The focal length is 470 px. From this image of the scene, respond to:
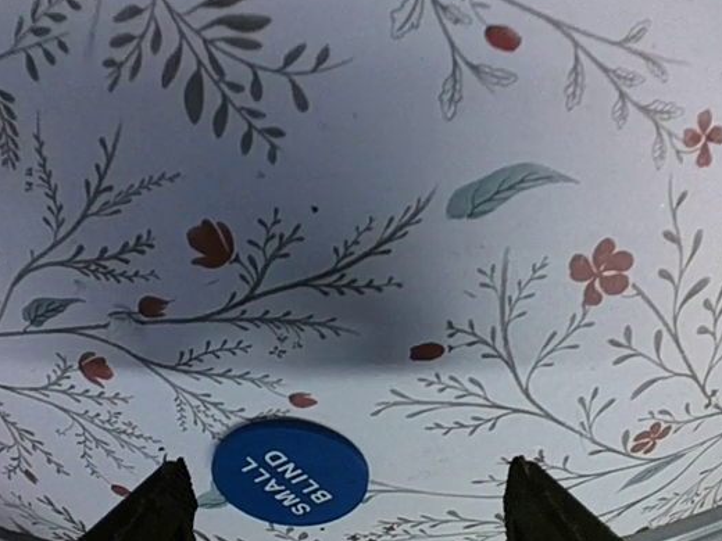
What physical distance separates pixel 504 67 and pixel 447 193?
3.1 cm

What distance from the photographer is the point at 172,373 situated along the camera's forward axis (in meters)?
0.122

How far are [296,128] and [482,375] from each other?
8.0 cm

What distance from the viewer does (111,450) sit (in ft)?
0.447

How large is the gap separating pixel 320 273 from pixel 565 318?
6.6 centimetres

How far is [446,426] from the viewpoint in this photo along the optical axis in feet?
0.434

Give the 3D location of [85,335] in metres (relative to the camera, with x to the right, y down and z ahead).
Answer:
(-0.077, 0.019, 0.117)

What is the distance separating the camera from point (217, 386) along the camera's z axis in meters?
0.124

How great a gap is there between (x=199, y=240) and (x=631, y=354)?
125 mm

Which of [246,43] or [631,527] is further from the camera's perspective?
[631,527]

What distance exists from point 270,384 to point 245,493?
0.046 metres

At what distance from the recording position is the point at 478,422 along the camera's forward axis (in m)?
0.132

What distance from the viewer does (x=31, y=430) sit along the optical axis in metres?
0.134

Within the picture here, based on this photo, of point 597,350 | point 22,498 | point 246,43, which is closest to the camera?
point 246,43

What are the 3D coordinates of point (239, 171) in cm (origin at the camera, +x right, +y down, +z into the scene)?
(-2.7, -2.2, 10.0)

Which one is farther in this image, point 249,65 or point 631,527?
point 631,527

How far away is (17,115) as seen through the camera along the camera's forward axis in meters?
0.092

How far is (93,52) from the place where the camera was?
0.087 m

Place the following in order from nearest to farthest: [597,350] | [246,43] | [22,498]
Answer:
[246,43], [597,350], [22,498]

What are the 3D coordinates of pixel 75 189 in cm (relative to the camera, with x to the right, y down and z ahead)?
(-7.0, -1.9, 10.0)

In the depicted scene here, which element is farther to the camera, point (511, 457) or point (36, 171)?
point (511, 457)

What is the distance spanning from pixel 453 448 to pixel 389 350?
43 mm

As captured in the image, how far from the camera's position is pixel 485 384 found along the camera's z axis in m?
0.126
